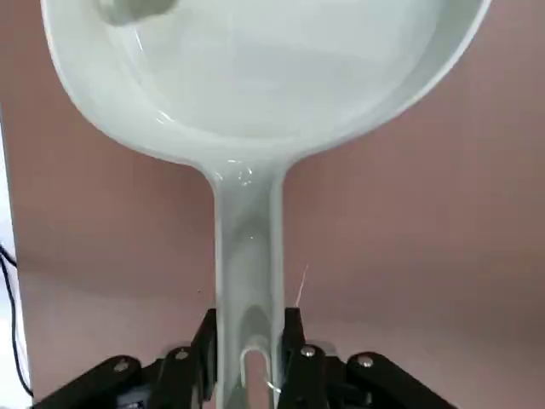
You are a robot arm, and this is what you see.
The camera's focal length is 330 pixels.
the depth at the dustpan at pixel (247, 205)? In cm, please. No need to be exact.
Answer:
15
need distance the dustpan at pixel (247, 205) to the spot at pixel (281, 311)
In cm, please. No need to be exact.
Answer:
5
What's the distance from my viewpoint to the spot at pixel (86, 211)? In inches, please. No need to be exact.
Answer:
19
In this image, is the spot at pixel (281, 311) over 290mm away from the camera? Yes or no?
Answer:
no
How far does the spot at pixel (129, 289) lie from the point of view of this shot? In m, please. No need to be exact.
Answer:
0.48
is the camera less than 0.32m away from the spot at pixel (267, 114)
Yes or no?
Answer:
yes
